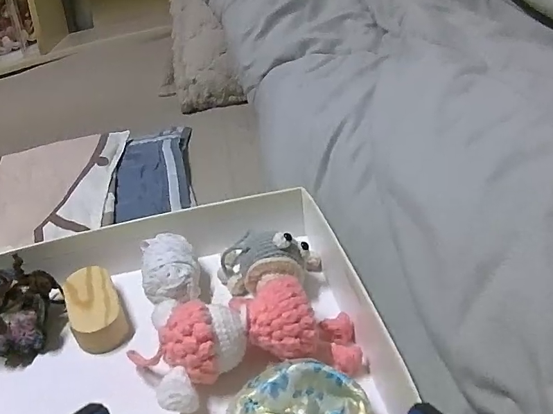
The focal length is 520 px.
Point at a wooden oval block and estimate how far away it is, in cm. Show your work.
Position in the image: (95, 311)
Opposite edges: (68, 321), (121, 299)
Apparent size = √((121 - 68)² + (321 - 299)²) = 57 px
Real size ≈ 4.6 cm
Depth = focal length · real size / apparent size = 520 · 4.6 / 57 = 42.0 cm
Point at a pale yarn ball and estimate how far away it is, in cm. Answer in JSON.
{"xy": [170, 263], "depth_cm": 40.0}
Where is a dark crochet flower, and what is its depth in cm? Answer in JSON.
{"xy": [7, 311], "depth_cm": 37.0}
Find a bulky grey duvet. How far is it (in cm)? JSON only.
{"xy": [530, 114], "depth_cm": 30.8}
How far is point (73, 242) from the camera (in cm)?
43.8
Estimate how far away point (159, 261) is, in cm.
40.4
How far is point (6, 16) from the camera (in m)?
1.069
